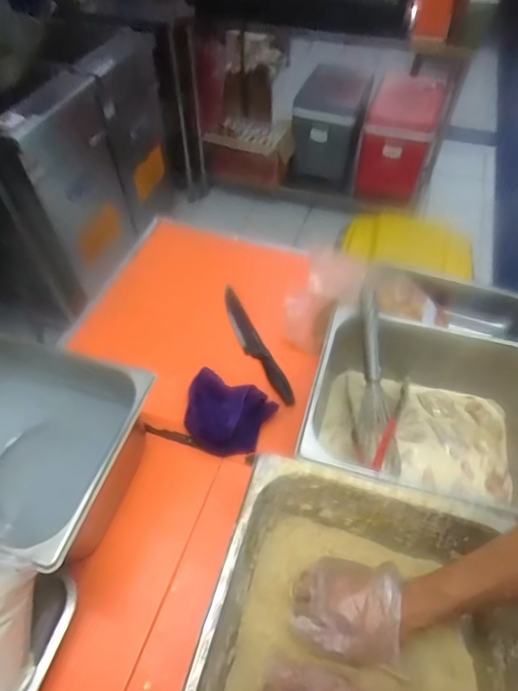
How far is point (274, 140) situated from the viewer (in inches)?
85.51

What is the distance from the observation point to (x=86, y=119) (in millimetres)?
1449

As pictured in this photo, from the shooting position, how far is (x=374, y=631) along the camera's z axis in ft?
1.513

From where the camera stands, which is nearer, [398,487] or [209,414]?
[398,487]

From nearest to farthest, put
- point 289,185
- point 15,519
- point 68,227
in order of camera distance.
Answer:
point 15,519 < point 68,227 < point 289,185

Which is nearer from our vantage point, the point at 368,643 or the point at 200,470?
the point at 368,643

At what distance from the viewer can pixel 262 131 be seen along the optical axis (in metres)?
2.074

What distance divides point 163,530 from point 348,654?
11.32 inches

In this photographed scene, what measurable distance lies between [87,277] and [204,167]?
3.260 feet

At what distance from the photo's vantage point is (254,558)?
54.0 cm

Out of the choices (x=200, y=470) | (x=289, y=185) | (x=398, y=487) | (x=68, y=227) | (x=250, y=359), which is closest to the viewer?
(x=398, y=487)

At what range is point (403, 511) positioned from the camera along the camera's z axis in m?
0.510

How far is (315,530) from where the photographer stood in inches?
23.29

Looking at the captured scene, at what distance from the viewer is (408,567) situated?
59.0 cm

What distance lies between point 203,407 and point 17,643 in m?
0.375

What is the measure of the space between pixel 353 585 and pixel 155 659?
0.266 metres

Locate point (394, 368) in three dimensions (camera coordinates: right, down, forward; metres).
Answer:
(0.222, 0.037, 0.717)

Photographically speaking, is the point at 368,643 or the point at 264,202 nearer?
the point at 368,643

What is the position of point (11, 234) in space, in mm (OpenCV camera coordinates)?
(-778, -347, 1382)

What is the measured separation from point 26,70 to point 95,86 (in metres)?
0.203

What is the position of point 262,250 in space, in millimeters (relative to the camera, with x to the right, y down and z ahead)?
(7, -215, 992)

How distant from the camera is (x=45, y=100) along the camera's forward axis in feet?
4.605

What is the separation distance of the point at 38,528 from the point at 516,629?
57.0 centimetres
